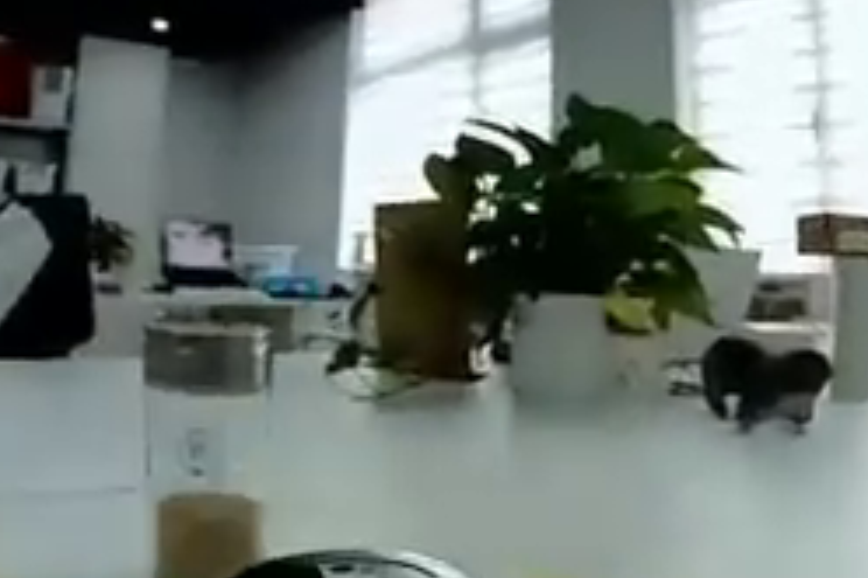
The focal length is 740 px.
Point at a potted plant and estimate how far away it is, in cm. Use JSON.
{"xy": [593, 222], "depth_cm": 79.5}
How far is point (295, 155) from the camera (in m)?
4.942
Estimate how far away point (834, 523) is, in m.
0.371
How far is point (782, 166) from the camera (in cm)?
210.3
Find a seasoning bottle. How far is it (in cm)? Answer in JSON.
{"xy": [204, 369], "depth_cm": 28.3}
